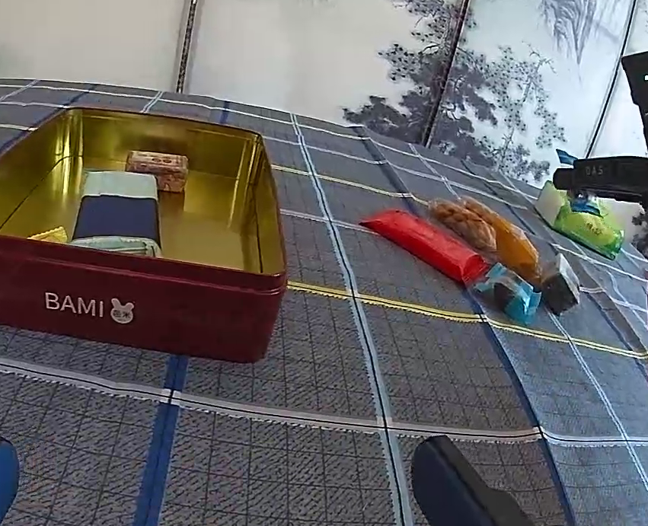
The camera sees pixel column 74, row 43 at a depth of 74 cm.
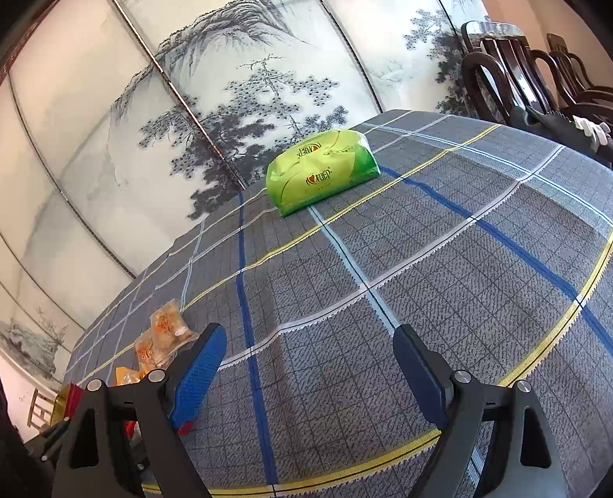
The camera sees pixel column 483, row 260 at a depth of 13 cm.
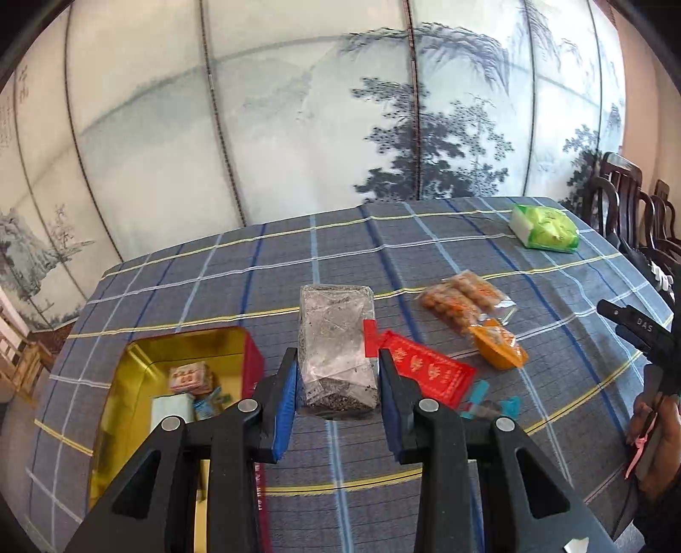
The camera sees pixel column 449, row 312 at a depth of 29 cm.
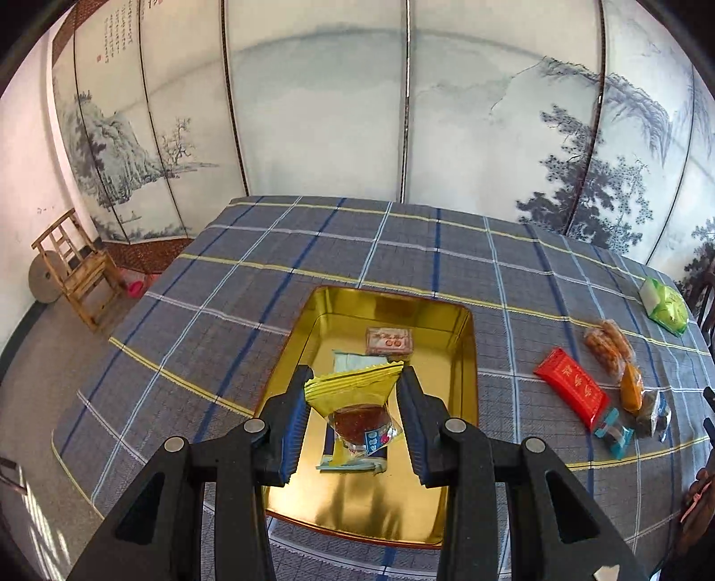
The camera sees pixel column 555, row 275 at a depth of 40 cm.
